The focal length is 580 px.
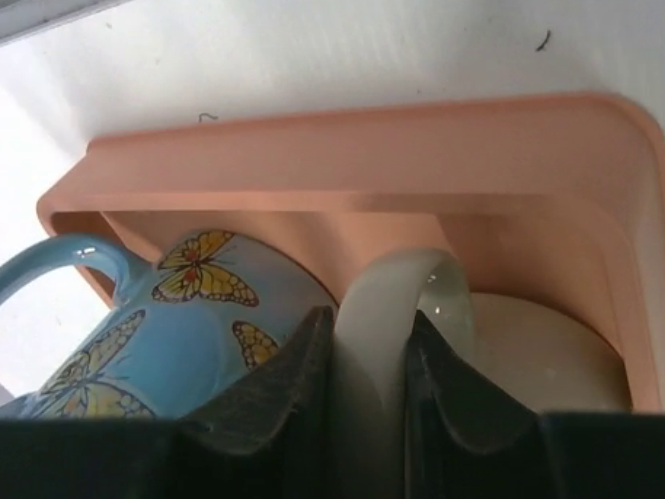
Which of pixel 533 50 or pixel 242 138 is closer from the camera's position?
pixel 533 50

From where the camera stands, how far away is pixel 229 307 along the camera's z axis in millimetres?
197

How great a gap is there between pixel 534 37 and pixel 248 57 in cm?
8.9

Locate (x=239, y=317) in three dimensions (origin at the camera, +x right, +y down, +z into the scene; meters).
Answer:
(-0.031, 0.023, 0.196)

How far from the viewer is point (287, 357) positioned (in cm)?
10.6

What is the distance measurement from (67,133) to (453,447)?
9.54 inches

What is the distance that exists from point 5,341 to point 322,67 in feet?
1.51

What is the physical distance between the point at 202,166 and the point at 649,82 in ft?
0.44

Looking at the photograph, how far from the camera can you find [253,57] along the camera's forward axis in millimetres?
182

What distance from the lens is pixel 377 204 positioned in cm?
15.2

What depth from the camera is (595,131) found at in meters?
0.14

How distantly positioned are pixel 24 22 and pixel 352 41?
14.7 centimetres

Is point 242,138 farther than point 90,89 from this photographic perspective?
No

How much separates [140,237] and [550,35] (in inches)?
7.43

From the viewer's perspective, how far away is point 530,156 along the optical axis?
0.14 metres

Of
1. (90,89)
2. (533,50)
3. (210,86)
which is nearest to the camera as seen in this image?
(533,50)

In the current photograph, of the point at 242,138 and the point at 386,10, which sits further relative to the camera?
the point at 242,138

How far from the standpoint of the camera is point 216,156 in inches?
7.68

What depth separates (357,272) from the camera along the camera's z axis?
20.8 cm

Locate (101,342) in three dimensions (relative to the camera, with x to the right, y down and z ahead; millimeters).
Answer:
(-76, 31, 195)

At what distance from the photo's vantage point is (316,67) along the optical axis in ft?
0.57

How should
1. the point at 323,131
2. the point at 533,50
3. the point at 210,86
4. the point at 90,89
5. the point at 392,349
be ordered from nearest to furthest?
the point at 392,349, the point at 533,50, the point at 323,131, the point at 210,86, the point at 90,89

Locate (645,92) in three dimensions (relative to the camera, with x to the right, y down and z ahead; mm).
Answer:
(76, -38, 133)
